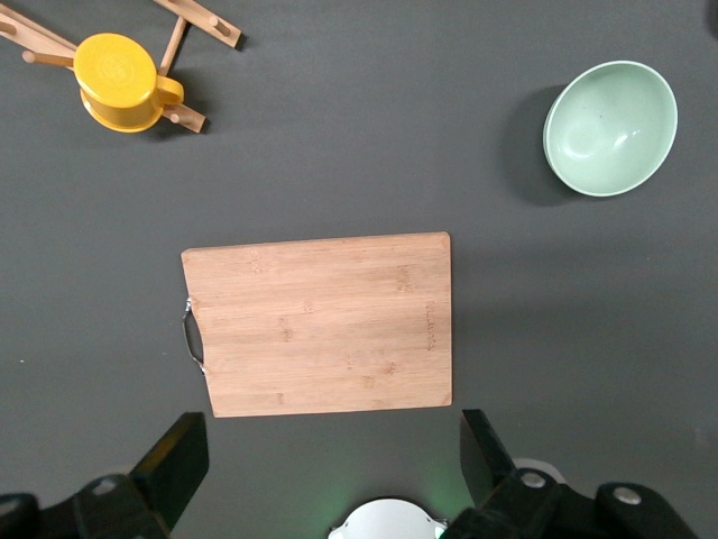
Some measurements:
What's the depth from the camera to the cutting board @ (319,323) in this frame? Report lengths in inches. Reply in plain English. From the lens, the cutting board @ (319,323) is about 22 in away.
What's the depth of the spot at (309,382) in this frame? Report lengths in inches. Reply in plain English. From the lens, the spot at (309,382) is about 23 in away.
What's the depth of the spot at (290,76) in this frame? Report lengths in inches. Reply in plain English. From the lens, the spot at (290,76) is about 19 in away.
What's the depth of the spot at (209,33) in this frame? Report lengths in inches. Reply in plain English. From the lens, the spot at (209,33) is about 18 in away.
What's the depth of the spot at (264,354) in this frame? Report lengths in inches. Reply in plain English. From the lens, the spot at (264,354) is about 23 in away.
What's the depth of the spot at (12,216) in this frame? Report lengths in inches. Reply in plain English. From the lens, the spot at (12,216) is about 21 in away.
